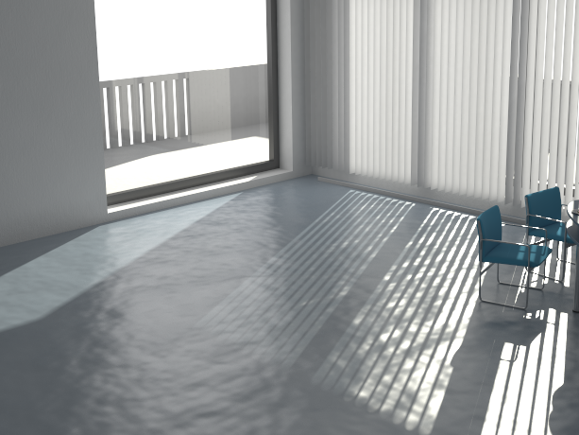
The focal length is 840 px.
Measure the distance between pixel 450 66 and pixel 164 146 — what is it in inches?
141

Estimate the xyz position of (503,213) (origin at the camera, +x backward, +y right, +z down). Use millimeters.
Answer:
(-9755, 2438, -57)

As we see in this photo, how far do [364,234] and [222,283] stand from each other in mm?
2016

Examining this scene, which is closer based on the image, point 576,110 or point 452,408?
point 452,408

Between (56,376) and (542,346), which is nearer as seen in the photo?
(56,376)

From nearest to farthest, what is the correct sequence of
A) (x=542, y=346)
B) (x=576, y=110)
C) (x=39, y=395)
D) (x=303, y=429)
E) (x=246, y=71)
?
1. (x=303, y=429)
2. (x=39, y=395)
3. (x=542, y=346)
4. (x=576, y=110)
5. (x=246, y=71)

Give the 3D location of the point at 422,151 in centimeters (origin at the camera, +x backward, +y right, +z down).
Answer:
(-1030, 162, -80)

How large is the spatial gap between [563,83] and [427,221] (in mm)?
2051

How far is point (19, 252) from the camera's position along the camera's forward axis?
854 centimetres

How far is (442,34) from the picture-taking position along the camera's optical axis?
9.66 meters

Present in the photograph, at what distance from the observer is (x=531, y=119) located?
920cm

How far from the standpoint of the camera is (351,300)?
23.7 ft

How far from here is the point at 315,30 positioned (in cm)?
1103

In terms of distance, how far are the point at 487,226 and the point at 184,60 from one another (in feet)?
15.8

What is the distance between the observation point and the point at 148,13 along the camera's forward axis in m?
9.86

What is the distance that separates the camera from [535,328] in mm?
6629

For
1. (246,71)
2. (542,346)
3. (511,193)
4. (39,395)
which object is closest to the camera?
(39,395)

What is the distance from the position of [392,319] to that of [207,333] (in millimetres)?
1483

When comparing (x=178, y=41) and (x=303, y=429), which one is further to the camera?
(x=178, y=41)

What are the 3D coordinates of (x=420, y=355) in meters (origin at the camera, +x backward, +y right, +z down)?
(-6.18, 0.94, 0.98)

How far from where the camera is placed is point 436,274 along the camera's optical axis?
781cm

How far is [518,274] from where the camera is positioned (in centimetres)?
779

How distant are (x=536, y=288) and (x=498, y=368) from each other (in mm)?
1672
